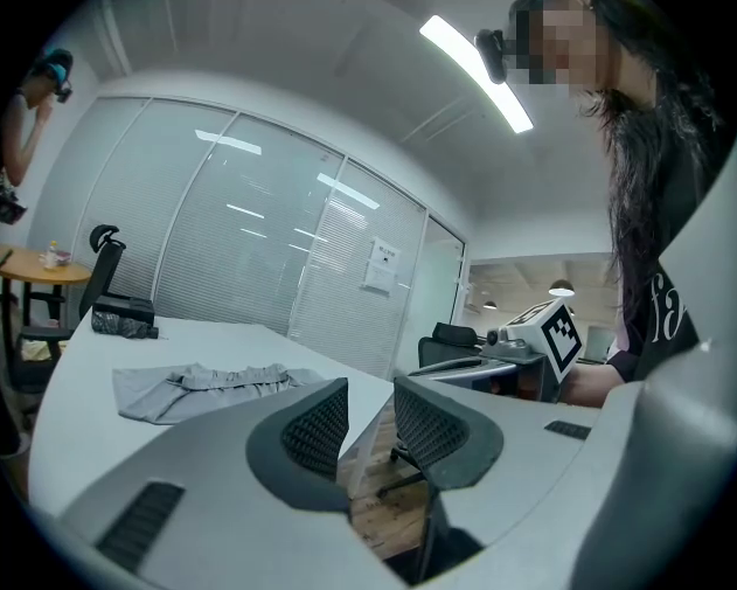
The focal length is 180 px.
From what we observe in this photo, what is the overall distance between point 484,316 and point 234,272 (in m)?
4.112

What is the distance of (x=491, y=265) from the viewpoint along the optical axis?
246.0 cm

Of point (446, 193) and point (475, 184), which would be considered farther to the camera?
point (475, 184)

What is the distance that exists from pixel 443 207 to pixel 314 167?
66.03 inches

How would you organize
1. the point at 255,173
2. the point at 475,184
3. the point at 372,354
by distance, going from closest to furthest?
the point at 255,173 < the point at 372,354 < the point at 475,184

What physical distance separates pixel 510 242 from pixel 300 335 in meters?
2.802

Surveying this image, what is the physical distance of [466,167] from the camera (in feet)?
7.215

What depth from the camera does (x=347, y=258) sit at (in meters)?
1.503

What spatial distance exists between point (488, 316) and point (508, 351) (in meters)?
3.912

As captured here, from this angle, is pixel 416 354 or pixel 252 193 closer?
pixel 252 193

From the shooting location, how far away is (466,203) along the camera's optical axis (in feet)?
7.888

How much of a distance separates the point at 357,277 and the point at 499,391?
1469 millimetres

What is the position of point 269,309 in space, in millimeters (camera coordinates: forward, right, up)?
(1215, -740, -106)

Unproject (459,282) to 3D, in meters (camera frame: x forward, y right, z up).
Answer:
(2.411, 1.329, 0.186)

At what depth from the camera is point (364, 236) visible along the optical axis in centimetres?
157.3

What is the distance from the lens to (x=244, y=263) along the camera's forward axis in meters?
1.104

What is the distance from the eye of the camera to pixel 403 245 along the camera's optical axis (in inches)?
71.13

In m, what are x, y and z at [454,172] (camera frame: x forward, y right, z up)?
(2.234, 1.333, 1.888)

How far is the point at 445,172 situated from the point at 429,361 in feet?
8.308

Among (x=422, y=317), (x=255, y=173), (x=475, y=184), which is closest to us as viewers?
(x=255, y=173)

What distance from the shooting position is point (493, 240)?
222.8 cm

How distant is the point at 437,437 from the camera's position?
0.066m

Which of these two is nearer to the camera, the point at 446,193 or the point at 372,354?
the point at 372,354
